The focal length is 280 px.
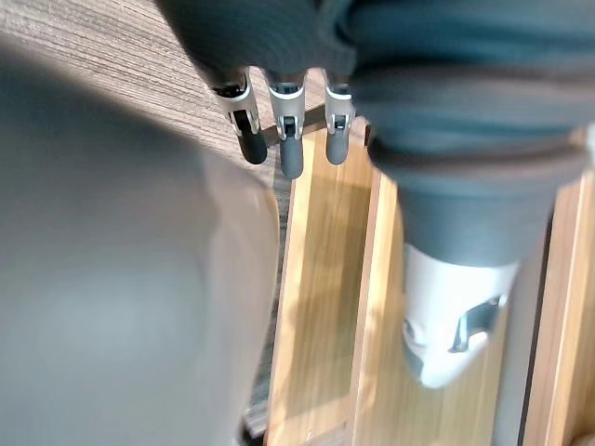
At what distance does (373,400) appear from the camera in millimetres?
314

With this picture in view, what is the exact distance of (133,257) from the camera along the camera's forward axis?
0.09 m

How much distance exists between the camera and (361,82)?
0.04m

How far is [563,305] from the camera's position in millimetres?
180

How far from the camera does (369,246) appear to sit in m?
0.30

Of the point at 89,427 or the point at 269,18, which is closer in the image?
the point at 269,18

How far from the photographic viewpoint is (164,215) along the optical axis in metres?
0.10

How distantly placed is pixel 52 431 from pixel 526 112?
12.5 centimetres

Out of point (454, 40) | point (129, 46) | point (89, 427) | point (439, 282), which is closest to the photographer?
point (454, 40)

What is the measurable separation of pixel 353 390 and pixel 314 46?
33.8 cm

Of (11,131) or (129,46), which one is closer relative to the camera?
(11,131)

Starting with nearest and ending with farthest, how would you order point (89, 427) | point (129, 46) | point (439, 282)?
point (439, 282) → point (89, 427) → point (129, 46)

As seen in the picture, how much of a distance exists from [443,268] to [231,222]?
111 millimetres

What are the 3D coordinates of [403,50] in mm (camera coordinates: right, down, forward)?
(12, -23, 35)

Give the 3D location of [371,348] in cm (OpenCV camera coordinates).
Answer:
(6.8, 12.4, 29.4)

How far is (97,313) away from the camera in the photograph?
7.7 centimetres

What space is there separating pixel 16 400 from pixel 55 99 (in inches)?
5.10

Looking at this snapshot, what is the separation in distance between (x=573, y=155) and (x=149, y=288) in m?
0.10

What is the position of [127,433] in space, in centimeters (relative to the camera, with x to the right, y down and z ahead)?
(-5.6, 6.3, 8.7)

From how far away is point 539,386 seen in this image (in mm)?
192

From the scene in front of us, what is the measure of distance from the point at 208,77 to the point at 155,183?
2.44 inches

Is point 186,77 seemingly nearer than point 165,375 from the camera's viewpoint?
No

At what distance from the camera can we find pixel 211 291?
0.11m
